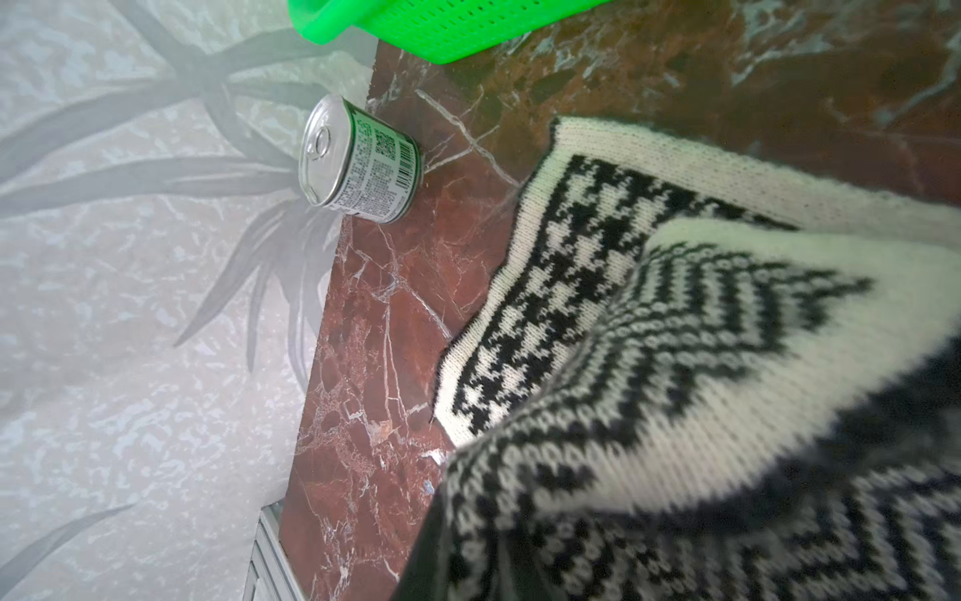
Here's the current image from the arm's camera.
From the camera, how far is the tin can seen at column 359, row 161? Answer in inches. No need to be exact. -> 9 in or so.
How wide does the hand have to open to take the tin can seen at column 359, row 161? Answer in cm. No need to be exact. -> I'd put it at 7 cm.
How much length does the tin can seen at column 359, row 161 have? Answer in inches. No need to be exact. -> close to 4 in
